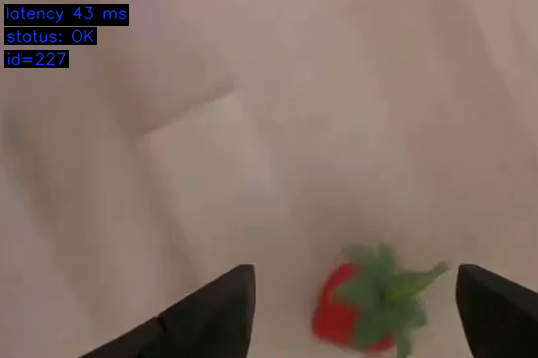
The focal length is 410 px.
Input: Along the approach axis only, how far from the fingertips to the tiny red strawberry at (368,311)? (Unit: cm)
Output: 3.7cm.
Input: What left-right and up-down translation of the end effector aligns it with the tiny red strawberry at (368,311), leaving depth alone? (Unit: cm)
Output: 0.6cm right, 3.5cm down.
